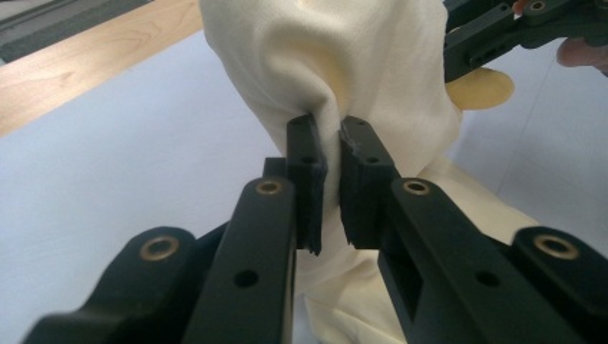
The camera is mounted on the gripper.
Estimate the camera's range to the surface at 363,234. ~9.0 cm
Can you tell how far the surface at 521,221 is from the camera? ~21.1 cm
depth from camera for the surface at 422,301 ~6.2 cm
